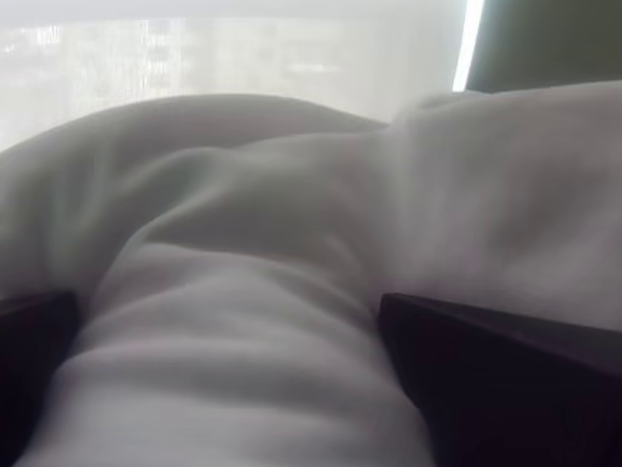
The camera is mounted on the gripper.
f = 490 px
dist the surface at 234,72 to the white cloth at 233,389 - 0.47 m
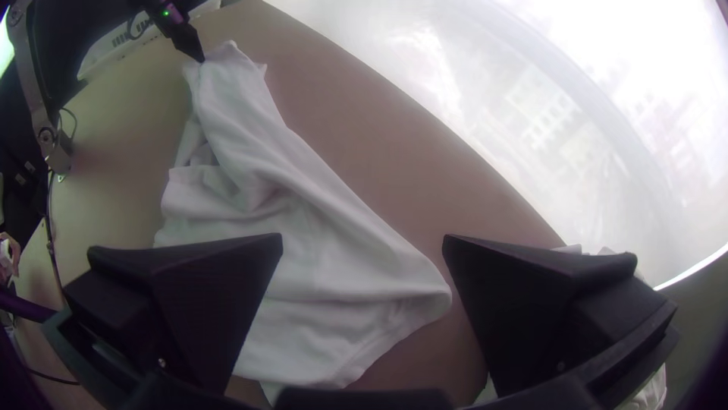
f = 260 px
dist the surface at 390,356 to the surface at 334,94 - 0.42 m
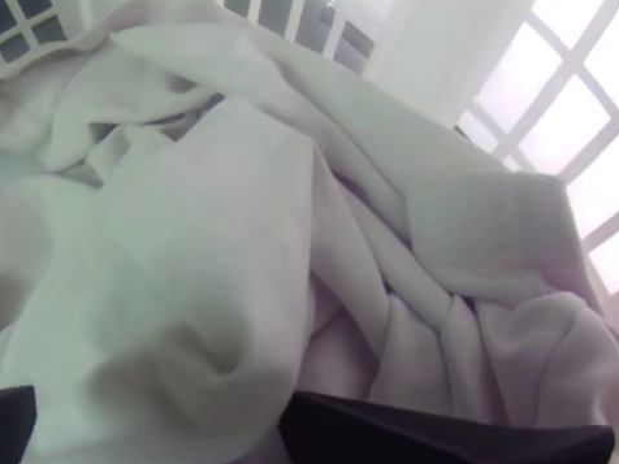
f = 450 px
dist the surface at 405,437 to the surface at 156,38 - 0.20 m
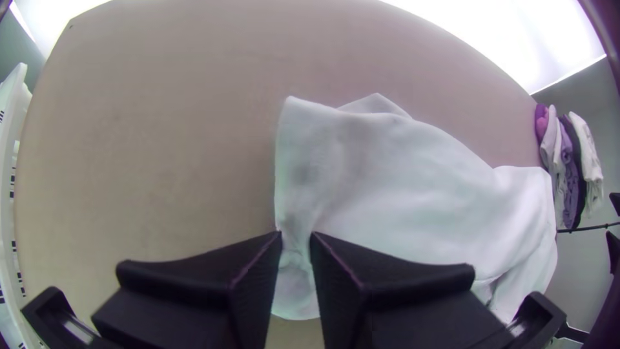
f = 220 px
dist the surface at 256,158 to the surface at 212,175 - 0.03 m
